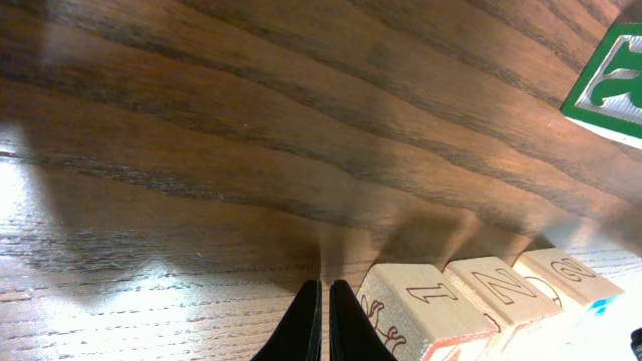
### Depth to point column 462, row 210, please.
111 mm.

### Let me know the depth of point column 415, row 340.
84 mm.

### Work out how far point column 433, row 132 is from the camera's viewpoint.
89 mm.

